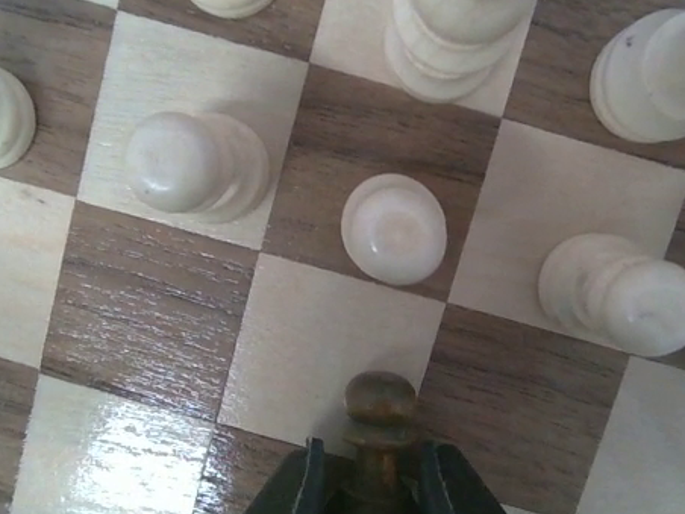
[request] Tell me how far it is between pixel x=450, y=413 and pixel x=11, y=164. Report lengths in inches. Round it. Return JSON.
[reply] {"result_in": 3}
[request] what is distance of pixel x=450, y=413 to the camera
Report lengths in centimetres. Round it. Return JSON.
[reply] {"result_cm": 10}
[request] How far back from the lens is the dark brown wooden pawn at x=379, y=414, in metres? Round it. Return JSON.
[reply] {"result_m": 0.09}
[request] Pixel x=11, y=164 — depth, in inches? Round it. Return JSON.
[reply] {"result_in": 4}
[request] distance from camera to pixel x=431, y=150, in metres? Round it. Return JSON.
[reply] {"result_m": 0.09}
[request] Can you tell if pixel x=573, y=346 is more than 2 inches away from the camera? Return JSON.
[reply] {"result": true}
